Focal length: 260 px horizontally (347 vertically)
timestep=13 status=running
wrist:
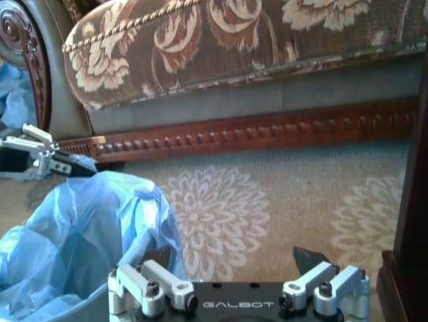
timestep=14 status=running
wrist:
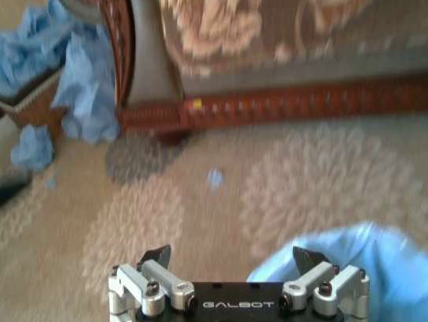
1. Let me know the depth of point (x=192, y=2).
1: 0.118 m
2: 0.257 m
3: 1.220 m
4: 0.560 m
4
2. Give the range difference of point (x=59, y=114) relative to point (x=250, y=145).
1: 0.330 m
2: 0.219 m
1
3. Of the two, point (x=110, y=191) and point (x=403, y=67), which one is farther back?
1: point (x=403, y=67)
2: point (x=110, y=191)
2
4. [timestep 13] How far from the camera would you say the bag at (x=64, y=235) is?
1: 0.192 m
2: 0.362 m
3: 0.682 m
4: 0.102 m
2
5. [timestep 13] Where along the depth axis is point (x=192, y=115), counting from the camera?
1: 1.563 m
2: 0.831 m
2
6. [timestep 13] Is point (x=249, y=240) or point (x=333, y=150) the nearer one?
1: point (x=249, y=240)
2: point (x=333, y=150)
1
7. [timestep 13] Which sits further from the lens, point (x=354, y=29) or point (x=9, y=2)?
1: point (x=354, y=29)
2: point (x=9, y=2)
2
